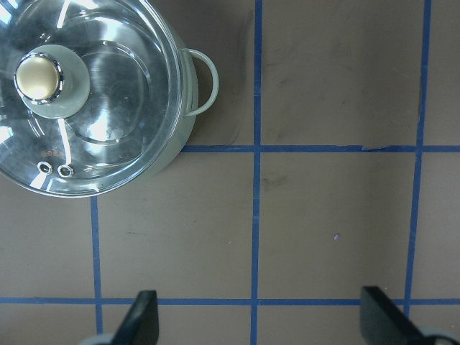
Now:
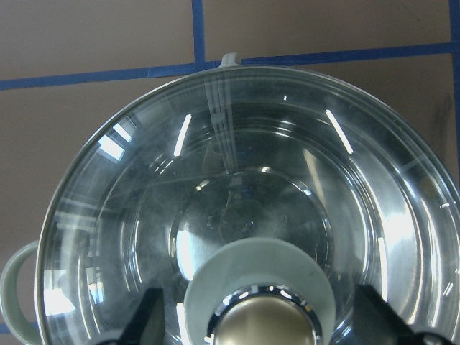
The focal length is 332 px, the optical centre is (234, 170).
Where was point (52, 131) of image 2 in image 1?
out of view
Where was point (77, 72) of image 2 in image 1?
out of view
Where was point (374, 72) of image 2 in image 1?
out of view
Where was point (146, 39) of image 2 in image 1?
out of view
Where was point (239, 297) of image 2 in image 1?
[26, 57]
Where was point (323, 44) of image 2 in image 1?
out of view
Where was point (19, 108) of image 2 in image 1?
out of view
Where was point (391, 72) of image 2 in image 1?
out of view
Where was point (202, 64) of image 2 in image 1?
out of view
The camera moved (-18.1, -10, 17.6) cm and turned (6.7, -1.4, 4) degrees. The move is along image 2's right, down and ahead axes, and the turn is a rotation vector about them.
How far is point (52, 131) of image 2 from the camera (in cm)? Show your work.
In image 1: out of view, so can't triangulate
Depth ≈ 31.8 cm
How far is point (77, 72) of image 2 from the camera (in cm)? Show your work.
In image 1: out of view, so can't triangulate
Depth ≈ 31.7 cm
